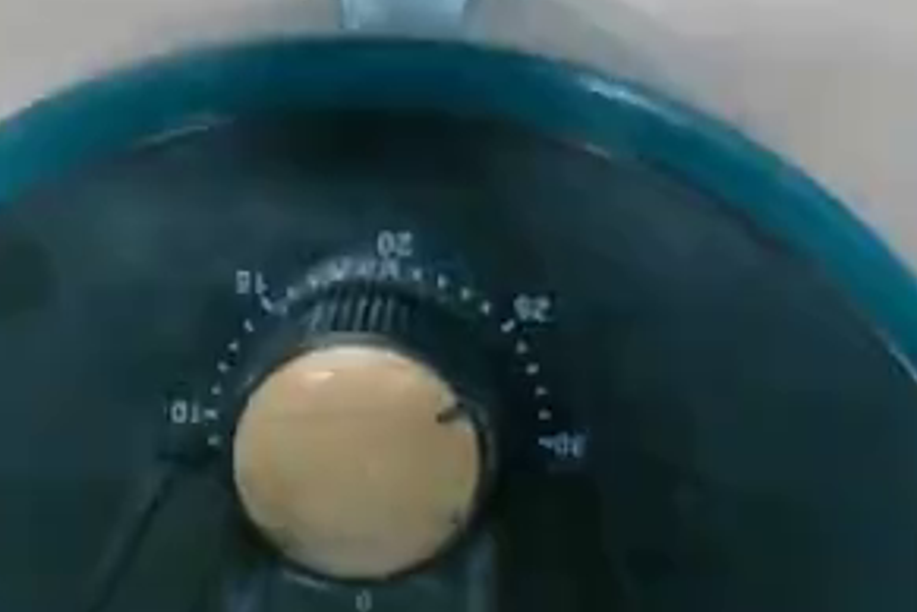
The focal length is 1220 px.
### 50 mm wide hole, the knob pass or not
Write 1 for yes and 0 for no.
1

